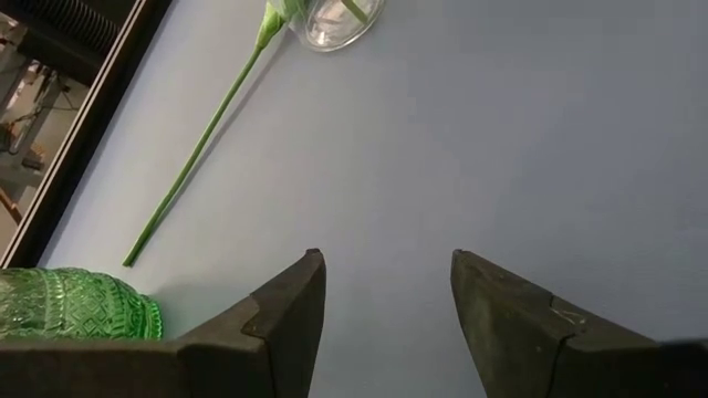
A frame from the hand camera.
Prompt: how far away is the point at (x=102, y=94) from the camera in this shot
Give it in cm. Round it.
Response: 32 centimetres

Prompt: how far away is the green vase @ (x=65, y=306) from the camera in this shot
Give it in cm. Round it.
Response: 16 centimetres

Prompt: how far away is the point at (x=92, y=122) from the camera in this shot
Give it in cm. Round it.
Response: 32 centimetres

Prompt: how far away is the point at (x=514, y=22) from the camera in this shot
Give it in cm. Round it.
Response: 15 centimetres

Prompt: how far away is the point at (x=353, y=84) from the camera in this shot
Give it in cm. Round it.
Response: 18 centimetres

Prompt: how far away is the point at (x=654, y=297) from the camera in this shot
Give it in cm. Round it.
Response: 10 centimetres

